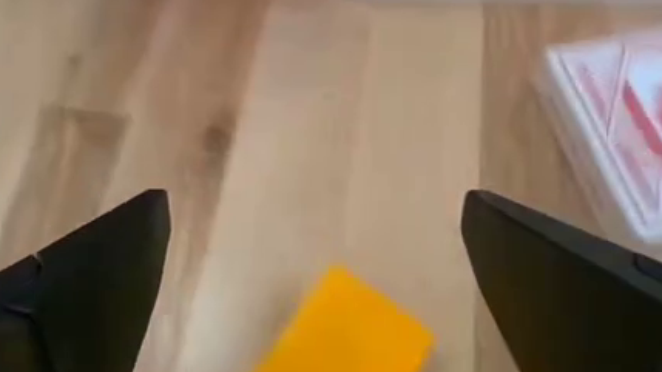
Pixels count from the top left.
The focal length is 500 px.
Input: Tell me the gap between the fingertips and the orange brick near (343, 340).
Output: 0.038 m.
